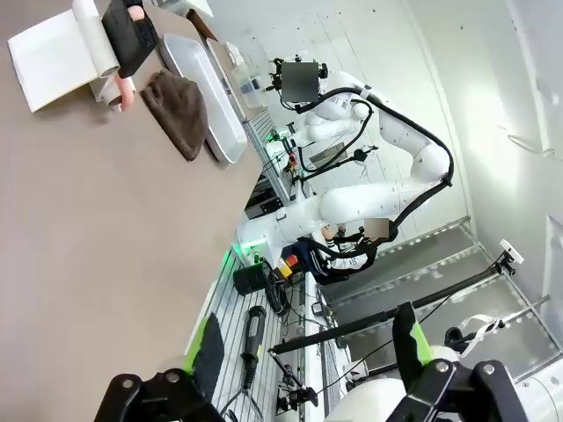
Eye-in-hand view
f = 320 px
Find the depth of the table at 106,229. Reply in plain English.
Seen from the camera, the table at 106,229 lies at a depth of 32.3 centimeters.
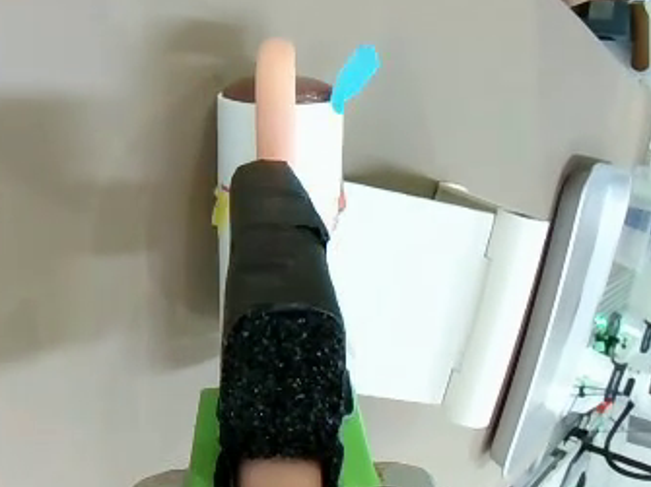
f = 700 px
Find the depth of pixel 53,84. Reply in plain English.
Seen from the camera, pixel 53,84 lies at a depth of 19.1 centimeters.
